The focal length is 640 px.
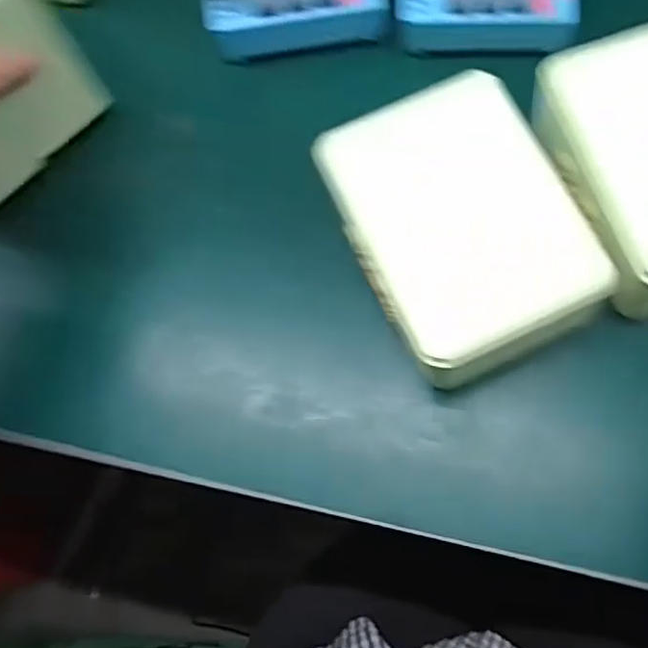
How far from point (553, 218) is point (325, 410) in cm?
15.8

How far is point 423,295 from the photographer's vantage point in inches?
12.34

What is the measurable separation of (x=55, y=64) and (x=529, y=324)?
0.30 meters

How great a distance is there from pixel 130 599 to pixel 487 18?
1.04m

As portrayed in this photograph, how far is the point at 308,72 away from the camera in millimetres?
436

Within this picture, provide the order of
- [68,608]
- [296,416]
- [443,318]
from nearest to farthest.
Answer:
[443,318]
[296,416]
[68,608]

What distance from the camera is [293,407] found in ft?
1.19

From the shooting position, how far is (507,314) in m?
0.31

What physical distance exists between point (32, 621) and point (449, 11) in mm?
1018

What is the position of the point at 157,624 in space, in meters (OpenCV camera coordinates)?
(-0.269, 0.508, 1.108)

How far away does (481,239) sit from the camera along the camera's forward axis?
321 millimetres

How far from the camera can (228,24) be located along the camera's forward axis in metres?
0.41

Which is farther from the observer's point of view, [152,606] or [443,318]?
[152,606]

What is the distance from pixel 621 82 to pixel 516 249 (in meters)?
0.11

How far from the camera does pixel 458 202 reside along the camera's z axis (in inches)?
12.97

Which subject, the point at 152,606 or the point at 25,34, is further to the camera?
the point at 152,606

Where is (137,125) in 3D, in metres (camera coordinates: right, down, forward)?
(-0.112, -0.123, 0.448)

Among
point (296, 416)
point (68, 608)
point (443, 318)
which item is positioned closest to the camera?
point (443, 318)

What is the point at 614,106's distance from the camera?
333mm

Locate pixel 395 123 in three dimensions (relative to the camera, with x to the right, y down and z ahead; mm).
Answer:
(41, -104, 346)

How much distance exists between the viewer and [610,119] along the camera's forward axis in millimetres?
332

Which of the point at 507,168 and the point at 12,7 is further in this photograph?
the point at 12,7

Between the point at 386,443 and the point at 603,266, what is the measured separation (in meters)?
0.14
